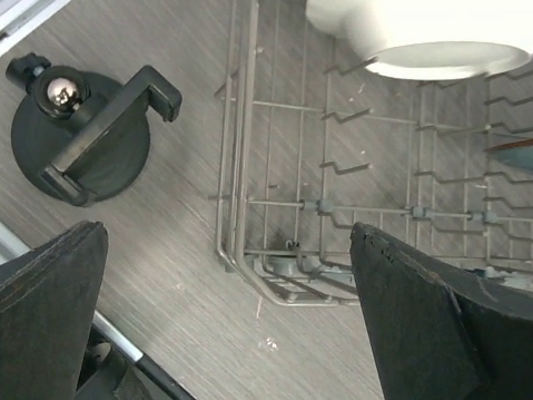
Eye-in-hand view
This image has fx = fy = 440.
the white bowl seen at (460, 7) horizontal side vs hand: right
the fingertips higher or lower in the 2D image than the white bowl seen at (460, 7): lower
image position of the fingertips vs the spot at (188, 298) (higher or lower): higher
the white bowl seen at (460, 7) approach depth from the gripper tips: 6.6 in
